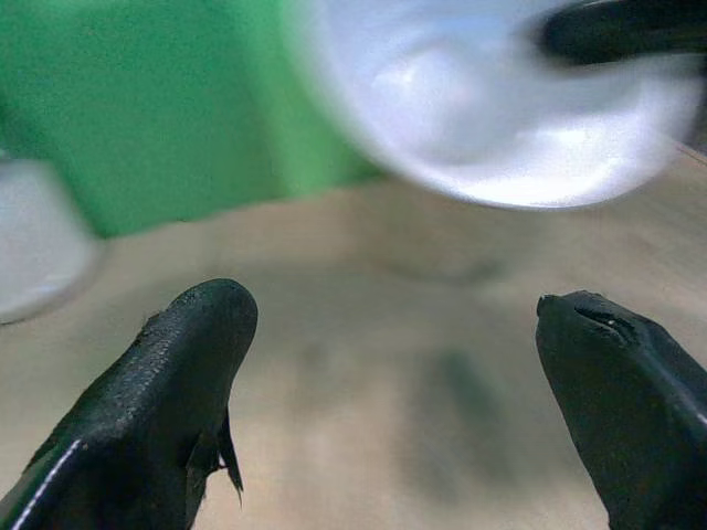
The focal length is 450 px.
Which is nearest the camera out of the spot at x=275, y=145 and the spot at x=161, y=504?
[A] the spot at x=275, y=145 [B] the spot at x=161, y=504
[B] the spot at x=161, y=504
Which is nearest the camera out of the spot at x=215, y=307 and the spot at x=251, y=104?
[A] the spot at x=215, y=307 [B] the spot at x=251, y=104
[A] the spot at x=215, y=307
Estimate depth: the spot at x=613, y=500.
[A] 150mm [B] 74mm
[B] 74mm
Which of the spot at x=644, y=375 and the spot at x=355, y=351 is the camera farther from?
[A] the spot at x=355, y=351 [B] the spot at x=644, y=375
[A] the spot at x=355, y=351
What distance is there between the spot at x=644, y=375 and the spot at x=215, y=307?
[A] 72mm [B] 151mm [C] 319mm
[A] 72mm
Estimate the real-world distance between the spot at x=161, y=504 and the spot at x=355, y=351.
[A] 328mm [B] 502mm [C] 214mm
[C] 214mm
